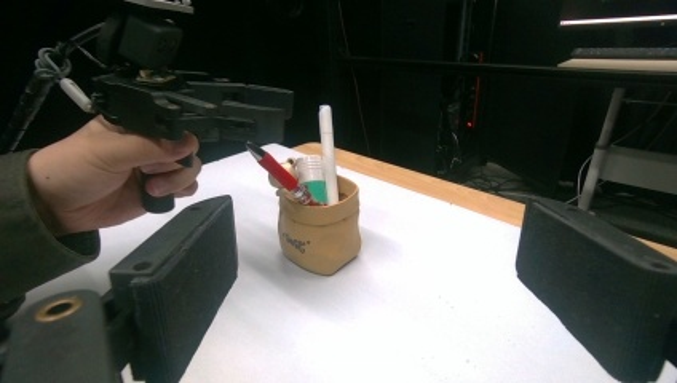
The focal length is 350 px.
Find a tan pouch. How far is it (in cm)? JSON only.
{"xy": [318, 229], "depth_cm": 31.0}
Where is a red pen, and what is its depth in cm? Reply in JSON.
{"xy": [267, 161], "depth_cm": 27.6}
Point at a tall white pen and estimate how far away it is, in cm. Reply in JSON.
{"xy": [324, 109], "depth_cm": 36.1}
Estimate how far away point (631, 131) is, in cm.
152.2
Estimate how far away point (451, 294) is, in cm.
30.6
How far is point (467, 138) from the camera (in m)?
2.11
